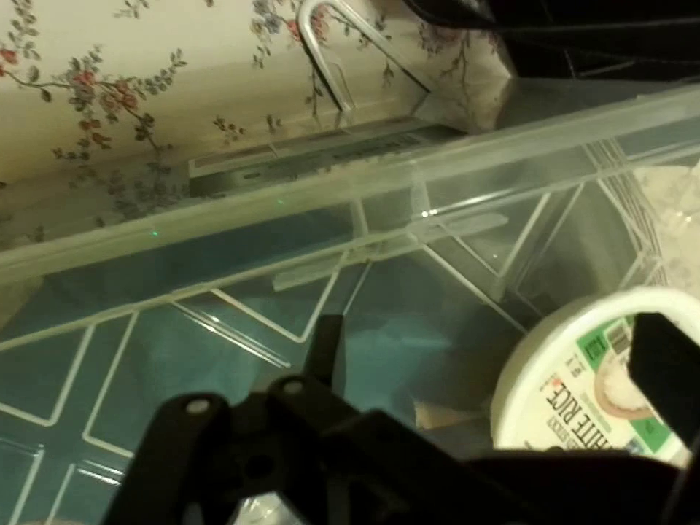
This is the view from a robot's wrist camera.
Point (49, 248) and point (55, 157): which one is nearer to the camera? Point (49, 248).
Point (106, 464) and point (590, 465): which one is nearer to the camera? Point (590, 465).
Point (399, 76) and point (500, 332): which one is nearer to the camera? Point (500, 332).
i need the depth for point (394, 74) Roughly 18.5 inches.
